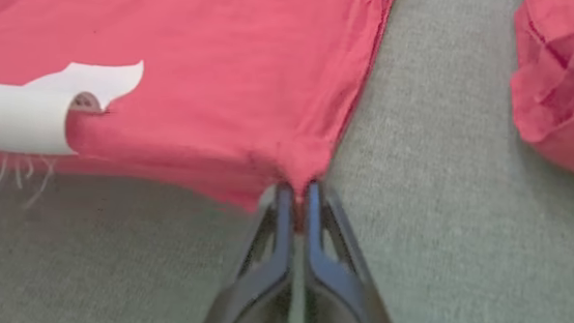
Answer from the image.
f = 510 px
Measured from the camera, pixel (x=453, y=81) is 9 inches away.
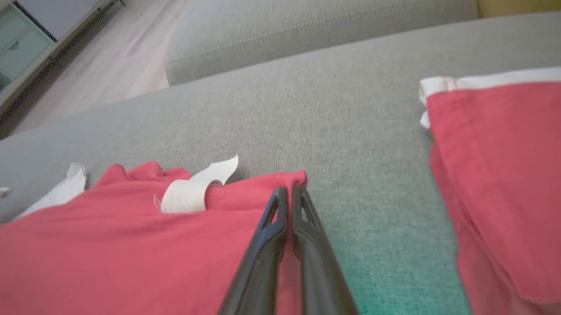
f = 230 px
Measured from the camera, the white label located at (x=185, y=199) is 5 inches away.
